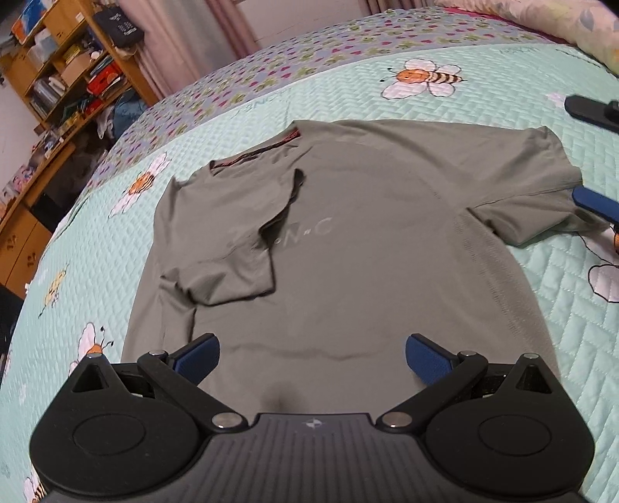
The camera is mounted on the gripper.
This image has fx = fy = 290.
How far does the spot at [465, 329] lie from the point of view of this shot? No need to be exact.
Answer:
I'd say 16 centimeters.
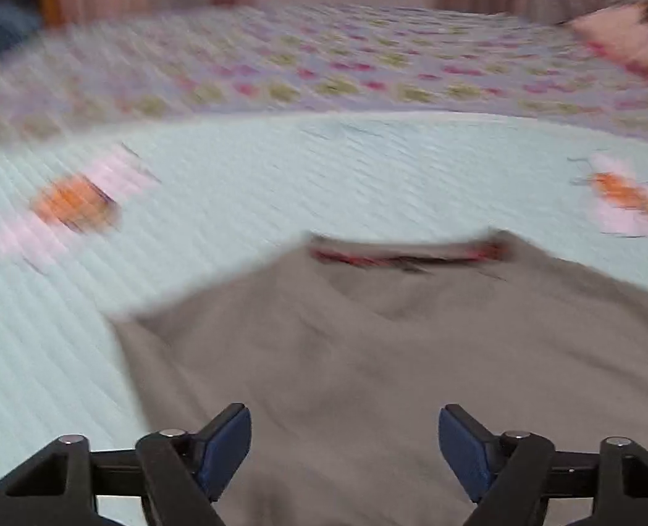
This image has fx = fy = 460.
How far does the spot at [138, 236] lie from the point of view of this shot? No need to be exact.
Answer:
I'd say 35 centimeters.
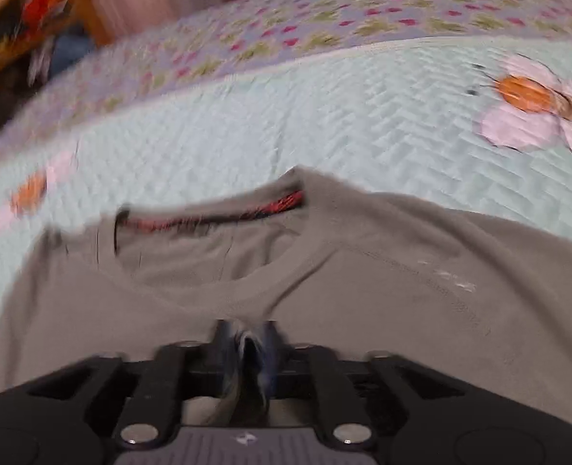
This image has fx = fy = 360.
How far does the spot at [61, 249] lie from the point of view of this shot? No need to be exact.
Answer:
I'd say 24 centimeters.
